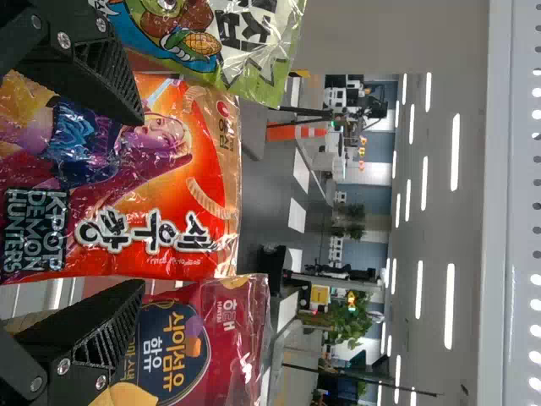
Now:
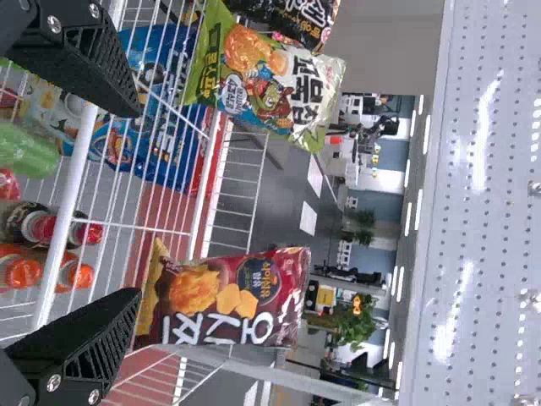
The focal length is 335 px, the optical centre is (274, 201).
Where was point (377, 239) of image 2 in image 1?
[368, 233]
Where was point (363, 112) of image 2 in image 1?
[347, 105]
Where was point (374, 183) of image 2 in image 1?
[361, 176]
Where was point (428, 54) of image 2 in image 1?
[417, 22]
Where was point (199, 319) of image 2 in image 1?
out of view
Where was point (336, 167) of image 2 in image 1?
[323, 162]
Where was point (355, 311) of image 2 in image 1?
[350, 308]
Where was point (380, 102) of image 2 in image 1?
[364, 94]
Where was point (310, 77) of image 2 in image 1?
out of view
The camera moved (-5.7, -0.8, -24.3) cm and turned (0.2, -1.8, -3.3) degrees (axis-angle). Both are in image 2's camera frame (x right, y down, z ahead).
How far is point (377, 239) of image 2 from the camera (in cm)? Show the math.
In image 1: (368, 233)
Lens distortion: small
Without the rotation = (368, 233) rotated by (-0.2, 1.8, 3.3) degrees = (377, 240)
Disparity in y = 240 − 239 = 1 px, too small to triangulate
Estimated depth ≈ 709.8 cm
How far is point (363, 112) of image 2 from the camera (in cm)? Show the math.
In image 1: (347, 105)
Lens distortion: small
Without the rotation = (347, 105) rotated by (-0.2, 1.8, 3.3) degrees = (363, 110)
Disparity in y = 110 − 112 = -2 px, too small to triangulate
Estimated depth ≈ 681.7 cm
